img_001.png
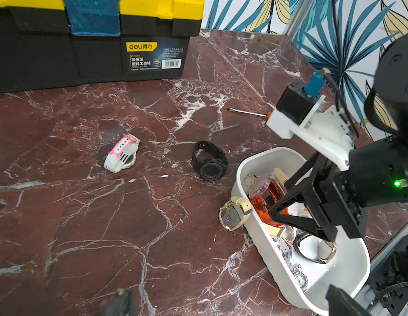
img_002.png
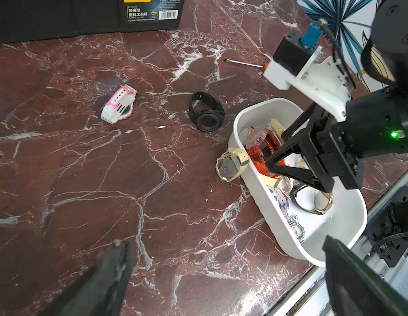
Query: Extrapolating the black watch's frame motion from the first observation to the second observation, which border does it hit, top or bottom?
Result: top
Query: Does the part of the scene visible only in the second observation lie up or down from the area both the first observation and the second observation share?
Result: down
